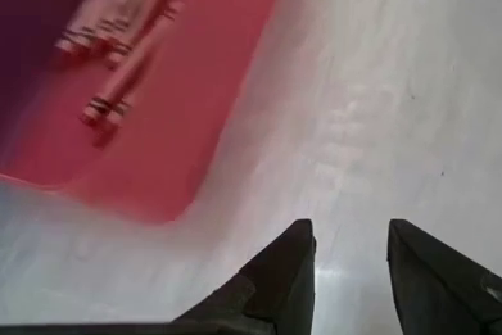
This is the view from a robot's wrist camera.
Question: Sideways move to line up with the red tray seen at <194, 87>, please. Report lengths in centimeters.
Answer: Looks like 5.5 centimeters to the left.

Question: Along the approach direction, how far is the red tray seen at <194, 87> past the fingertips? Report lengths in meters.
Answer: Around 0.063 meters to go.

